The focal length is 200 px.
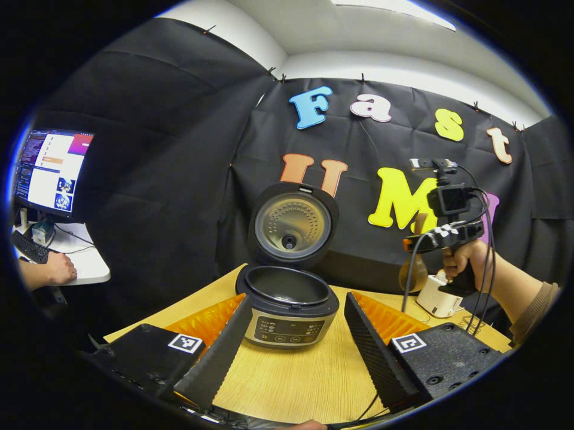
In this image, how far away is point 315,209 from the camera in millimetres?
451

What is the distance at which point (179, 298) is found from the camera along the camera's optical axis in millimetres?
797

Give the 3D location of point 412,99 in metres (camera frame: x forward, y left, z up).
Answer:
(0.674, -0.660, 0.729)

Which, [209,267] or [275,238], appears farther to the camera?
[209,267]

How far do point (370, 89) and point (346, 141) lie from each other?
45.7 cm

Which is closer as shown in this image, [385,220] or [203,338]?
[203,338]

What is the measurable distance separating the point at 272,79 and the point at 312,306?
1464mm

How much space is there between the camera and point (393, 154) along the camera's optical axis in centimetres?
71.8

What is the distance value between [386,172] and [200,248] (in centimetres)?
96.6

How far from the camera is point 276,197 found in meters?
0.431

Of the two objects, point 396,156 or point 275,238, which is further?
point 396,156

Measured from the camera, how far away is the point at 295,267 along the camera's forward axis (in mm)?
479

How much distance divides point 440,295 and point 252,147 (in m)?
1.161

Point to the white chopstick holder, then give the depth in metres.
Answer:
(438, 297), 0.474 metres

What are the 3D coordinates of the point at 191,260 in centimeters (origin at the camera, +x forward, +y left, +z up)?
(83.8, 48.4, -25.5)

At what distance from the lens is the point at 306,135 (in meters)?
0.905

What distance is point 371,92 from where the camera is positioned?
0.783 metres

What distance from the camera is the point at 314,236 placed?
0.481 meters
